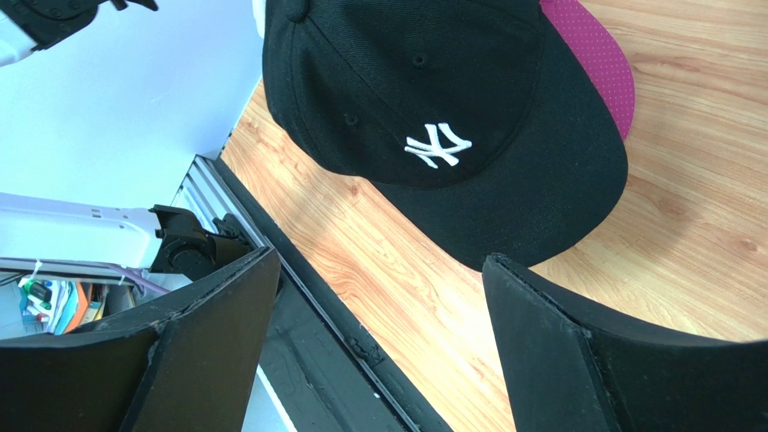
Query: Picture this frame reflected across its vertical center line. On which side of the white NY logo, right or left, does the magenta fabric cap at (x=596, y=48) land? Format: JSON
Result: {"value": "left"}
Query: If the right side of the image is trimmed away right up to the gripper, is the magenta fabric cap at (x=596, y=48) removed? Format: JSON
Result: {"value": "yes"}
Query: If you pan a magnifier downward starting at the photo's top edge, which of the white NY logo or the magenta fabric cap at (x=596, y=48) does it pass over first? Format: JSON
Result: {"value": "the magenta fabric cap"}
